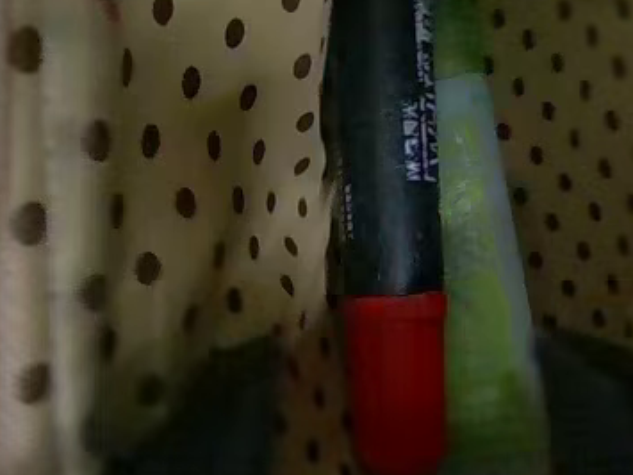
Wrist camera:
Is it the case that the red cap seen at (396, 390) lies farther from the camera than the point at (70, 31)? Answer: yes
Depth to the light-green highlighter seen at (491, 361), please. I need it in millimetres. A rough figure will do. Number only. Answer: 118
Range to the point at (56, 100), in millimetres? A rough figure will do. Number only. Answer: 66
How far does the camera sit from the point at (466, 418), in millimetres? A rough figure will do. Number only. Answer: 117
is the point at (594, 213) closer than 200 mm to the camera Answer: yes
